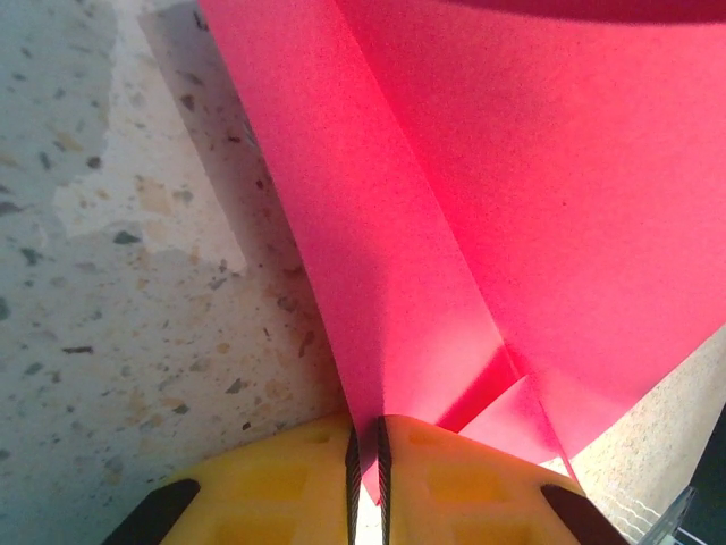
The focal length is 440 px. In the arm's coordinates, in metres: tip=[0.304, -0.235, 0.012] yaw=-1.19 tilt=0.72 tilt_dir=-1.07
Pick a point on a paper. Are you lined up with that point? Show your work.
Paper: pixel (497, 175)
Going straight down, the gripper lands at: (368, 434)
Error right in the image ≈ 0.019 m
Error up in the image ≈ 0.054 m
Image right, in the arm's axes = (cos(yaw), sin(yaw)) = (cos(-1.19), sin(-1.19)) = (0.372, -0.928)
Image up, in the arm's axes = (-sin(yaw), cos(yaw)) = (0.928, 0.372)
Move = error right * image right + error up * image up = 0.019 * (0.372, -0.928) + 0.054 * (0.928, 0.372) = (0.057, 0.002) m
Goal = tip + move = (0.304, -0.235) + (0.057, 0.002) = (0.361, -0.233) m
Distance to move = sqrt(0.057^2 + 0.002^2) = 0.057 m
Lined up (within 0.02 m)? 0.057 >= 0.02, so no
